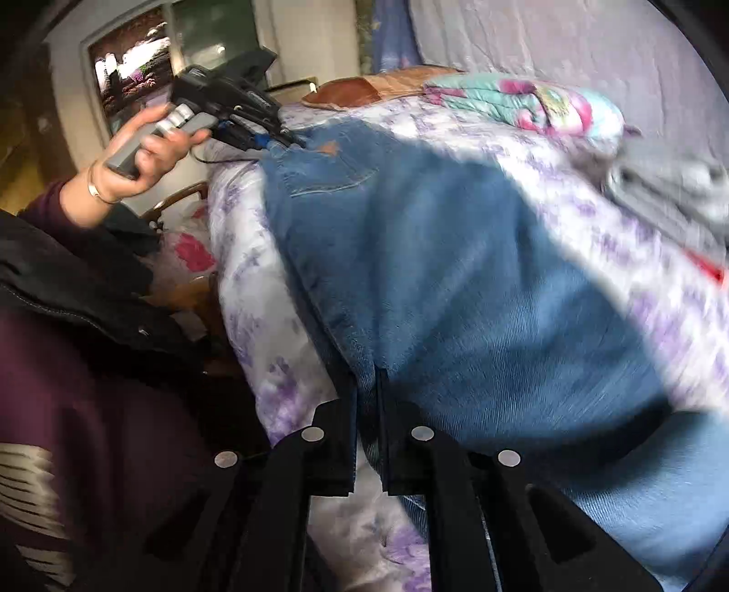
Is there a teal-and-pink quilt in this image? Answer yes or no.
yes
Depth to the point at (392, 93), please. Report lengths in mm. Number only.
670
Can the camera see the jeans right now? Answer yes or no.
yes
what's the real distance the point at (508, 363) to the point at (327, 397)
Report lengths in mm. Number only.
89
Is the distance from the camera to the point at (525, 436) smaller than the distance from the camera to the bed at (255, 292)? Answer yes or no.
yes
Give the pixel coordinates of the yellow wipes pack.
not visible
